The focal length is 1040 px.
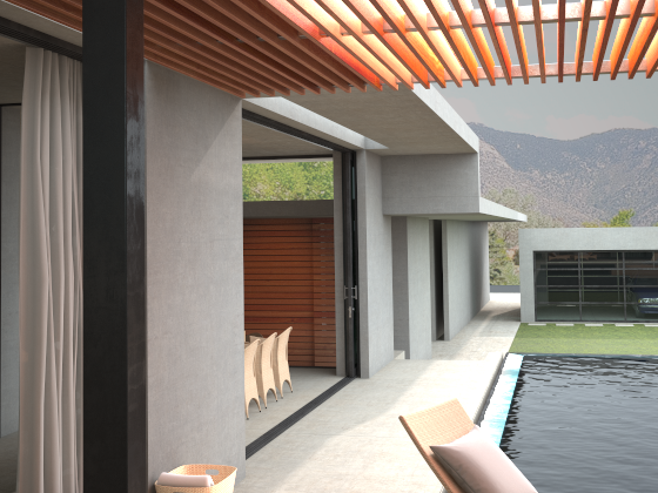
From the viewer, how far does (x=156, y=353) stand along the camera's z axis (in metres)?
7.06

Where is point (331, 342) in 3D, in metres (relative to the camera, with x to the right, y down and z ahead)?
(0.04, 1.77, 19.62)

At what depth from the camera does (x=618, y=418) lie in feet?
38.7

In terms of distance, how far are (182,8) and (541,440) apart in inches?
286

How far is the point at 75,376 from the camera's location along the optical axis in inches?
265

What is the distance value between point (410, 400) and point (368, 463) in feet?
11.4

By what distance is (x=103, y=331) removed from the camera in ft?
8.69

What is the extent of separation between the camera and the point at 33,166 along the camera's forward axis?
245 inches

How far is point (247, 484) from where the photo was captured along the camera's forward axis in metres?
8.83

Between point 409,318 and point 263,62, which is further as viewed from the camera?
point 409,318

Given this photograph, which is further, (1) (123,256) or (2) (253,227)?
(2) (253,227)

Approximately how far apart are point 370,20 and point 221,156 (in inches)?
147

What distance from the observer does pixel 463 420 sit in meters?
6.04

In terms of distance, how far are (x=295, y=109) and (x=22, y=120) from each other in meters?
4.99

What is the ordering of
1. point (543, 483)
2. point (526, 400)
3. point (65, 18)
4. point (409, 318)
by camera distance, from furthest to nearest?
1. point (409, 318)
2. point (526, 400)
3. point (543, 483)
4. point (65, 18)

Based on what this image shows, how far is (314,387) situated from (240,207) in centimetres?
548

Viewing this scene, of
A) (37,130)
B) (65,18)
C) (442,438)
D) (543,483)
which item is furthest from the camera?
(543,483)

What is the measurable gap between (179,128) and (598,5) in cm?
346

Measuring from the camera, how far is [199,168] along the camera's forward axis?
26.0ft

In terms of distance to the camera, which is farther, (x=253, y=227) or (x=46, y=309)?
(x=253, y=227)

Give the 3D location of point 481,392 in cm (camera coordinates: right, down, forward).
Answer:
(194, 186, 1365)

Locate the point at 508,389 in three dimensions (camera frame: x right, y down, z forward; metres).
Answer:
(2.34, 1.86, 13.96)

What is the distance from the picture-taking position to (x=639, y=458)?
386 inches
